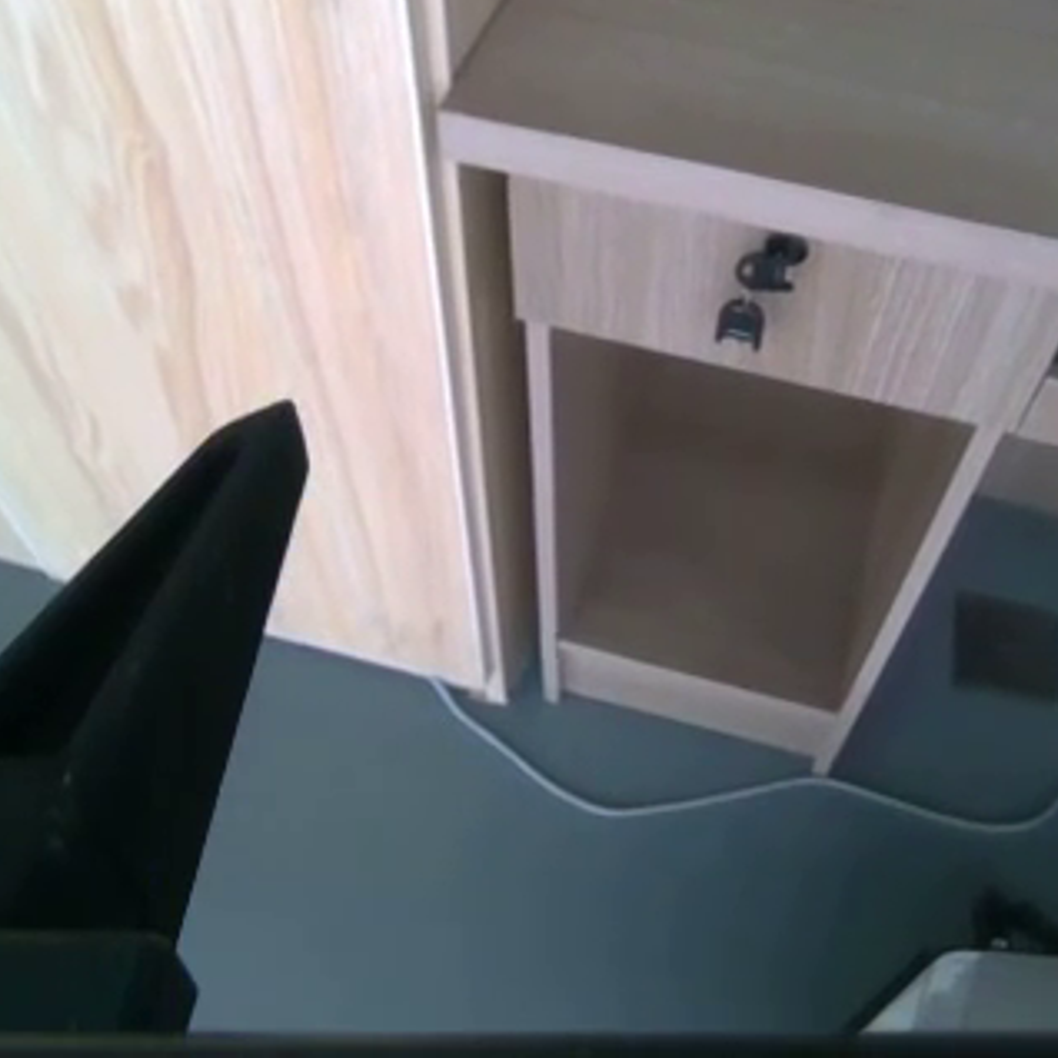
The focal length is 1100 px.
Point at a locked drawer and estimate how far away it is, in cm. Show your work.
Position in the image: (893, 331)
Opposite edges: (515, 246), (1015, 358)
Size in the image = √((1015 - 515)² + (358 - 246)²) = 512 px
Real size ≈ 25.9 cm
Depth = focal length · real size / size in the image = 1100 · 25.9 / 512 = 55.6 cm
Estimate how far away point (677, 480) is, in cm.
105.4
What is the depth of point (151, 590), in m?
0.10
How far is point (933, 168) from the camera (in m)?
0.50
